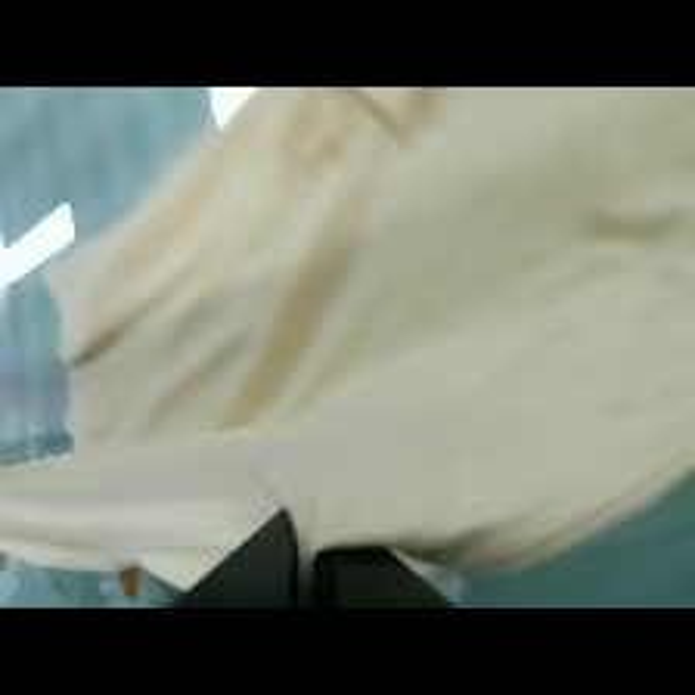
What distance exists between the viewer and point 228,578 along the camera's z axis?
147 mm
